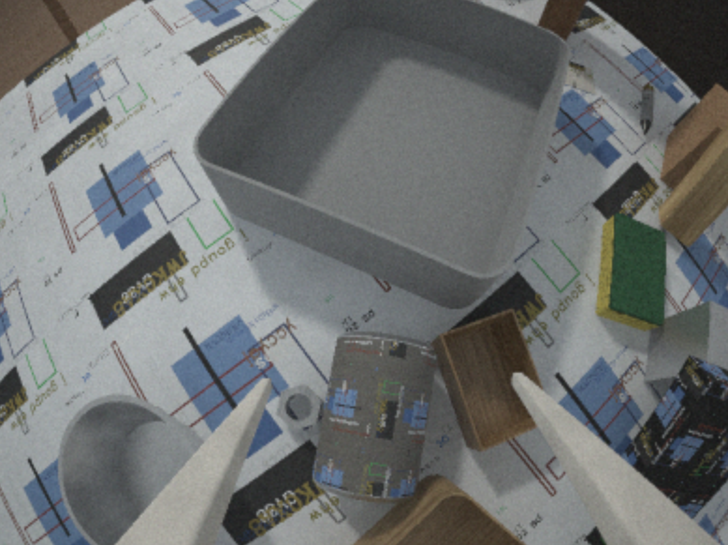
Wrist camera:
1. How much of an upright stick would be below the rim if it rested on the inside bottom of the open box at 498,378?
Around 0.039m
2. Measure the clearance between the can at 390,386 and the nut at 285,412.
Around 0.010m
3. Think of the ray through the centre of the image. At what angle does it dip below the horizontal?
Around 71 deg
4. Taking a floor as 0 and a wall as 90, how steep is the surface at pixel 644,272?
Around 0 deg
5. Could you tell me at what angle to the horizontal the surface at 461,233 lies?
Around 0 deg
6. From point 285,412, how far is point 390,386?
Around 0.097m
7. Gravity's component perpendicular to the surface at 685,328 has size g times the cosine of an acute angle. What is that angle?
Around 90 deg
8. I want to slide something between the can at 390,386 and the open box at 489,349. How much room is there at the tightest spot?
Around 0.007m
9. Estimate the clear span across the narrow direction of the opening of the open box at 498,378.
Around 0.059m
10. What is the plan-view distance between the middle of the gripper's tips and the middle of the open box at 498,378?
Around 0.090m
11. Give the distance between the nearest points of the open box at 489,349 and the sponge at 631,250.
Around 0.098m
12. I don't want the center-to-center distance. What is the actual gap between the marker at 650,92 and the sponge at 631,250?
Around 0.150m
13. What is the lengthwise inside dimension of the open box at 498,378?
Around 0.088m
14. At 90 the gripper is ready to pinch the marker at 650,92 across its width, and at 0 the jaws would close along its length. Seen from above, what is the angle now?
Around 62 deg
